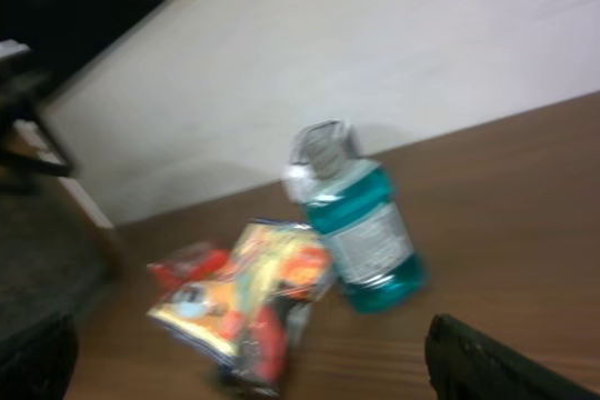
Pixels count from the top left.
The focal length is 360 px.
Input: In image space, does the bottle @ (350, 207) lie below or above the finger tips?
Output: The bottle @ (350, 207) appears above the finger tips in the photo.
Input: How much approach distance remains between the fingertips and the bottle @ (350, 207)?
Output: Looking down the gripper's axis, the fingertips are behind the bottle @ (350, 207) by 19.1 cm.
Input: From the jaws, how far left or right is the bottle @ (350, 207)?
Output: Compared with the fingertips, the bottle @ (350, 207) sits off to the side by 8.0 cm to the right.
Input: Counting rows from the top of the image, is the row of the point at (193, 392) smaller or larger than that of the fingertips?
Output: The row number is larger for the point at (193, 392).
